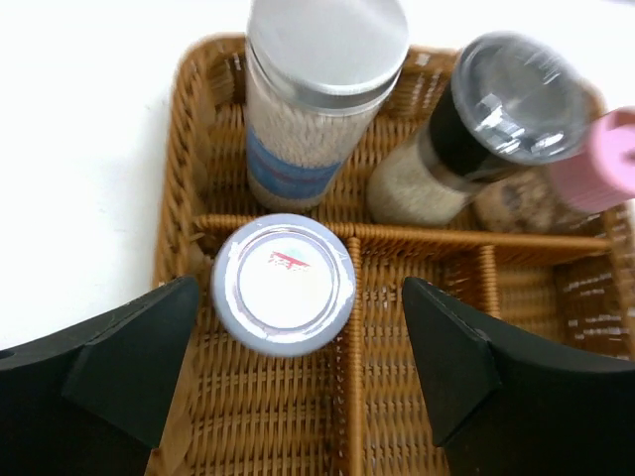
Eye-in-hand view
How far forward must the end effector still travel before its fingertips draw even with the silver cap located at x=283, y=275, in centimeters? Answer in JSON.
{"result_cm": 1.3}

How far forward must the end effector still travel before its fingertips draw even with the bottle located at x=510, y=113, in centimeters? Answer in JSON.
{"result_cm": 6.0}

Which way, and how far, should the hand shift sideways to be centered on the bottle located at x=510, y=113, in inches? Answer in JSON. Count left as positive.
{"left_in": -3.4}

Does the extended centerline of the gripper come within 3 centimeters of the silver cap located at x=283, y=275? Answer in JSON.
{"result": true}

